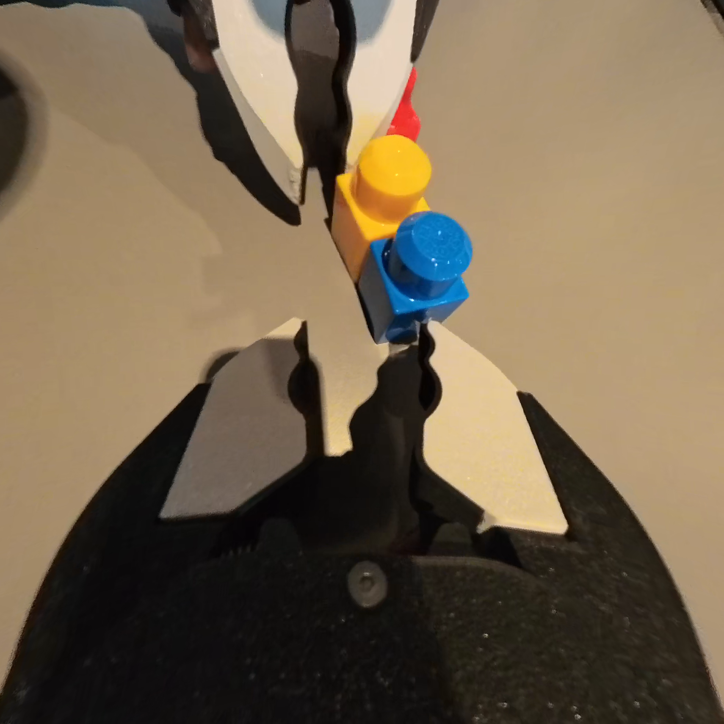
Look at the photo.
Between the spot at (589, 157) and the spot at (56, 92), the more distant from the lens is the spot at (589, 157).
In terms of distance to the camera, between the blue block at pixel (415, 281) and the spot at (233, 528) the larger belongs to the blue block at pixel (415, 281).
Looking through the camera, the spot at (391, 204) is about 11.9 centimeters away.
